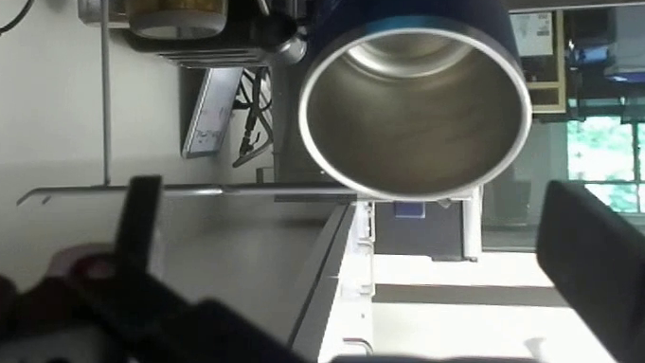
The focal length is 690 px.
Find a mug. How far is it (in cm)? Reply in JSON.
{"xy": [417, 68], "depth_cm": 32.6}
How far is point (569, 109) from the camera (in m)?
5.484
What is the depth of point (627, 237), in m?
0.129
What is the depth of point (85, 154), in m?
0.898
